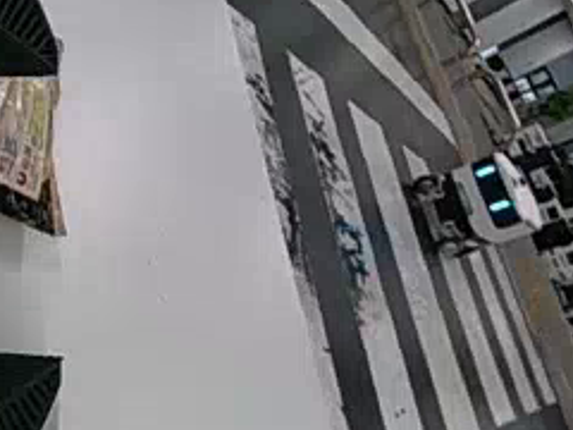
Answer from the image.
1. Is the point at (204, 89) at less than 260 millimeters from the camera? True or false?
false
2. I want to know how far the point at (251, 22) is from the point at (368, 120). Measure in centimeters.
That's roughly 138.8 centimeters.
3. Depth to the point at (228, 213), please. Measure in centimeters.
I'd say 54.3 centimeters.
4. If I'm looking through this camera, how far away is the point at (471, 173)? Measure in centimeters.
It's roughly 385.8 centimeters from the lens.
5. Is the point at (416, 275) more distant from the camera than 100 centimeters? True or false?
true
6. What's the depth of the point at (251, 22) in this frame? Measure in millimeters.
It's 2797 millimeters away.
